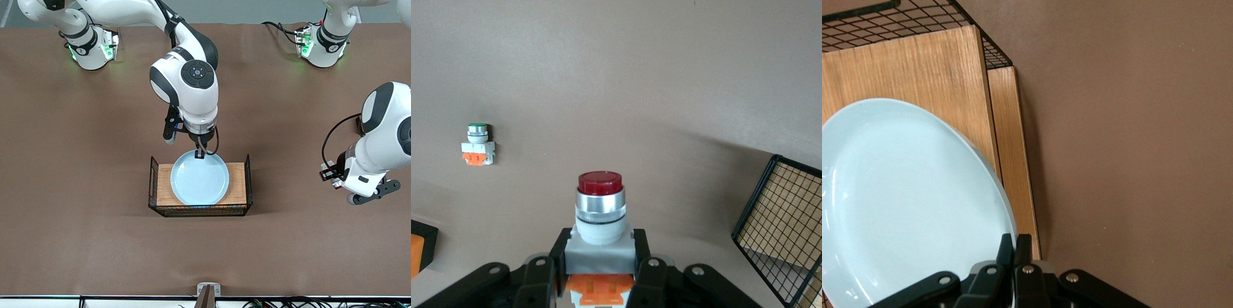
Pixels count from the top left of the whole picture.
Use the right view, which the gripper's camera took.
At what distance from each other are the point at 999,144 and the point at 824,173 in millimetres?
200

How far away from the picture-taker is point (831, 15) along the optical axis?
0.548 ft

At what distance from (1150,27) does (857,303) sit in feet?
1.286

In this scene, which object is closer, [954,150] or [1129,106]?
[954,150]

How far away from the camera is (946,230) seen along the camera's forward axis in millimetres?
165

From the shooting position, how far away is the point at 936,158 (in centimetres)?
15.9

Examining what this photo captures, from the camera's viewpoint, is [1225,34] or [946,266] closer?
[946,266]

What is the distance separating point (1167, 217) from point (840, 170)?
36.0 cm

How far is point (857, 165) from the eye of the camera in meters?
0.172

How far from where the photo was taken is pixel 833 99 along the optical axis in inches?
8.49

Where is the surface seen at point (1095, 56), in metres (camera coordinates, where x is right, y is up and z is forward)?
(0.087, 0.124, 0.335)

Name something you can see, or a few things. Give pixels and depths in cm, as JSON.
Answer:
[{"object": "plate", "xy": [901, 204], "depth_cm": 16.8}]

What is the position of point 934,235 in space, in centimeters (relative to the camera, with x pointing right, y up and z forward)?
(-5.8, -5.1, 16.7)

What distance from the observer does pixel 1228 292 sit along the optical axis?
1.147ft

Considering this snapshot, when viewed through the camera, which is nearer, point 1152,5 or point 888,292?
point 888,292

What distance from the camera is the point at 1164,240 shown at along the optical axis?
0.352 metres

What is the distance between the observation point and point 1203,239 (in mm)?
344

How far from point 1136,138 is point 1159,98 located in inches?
2.30
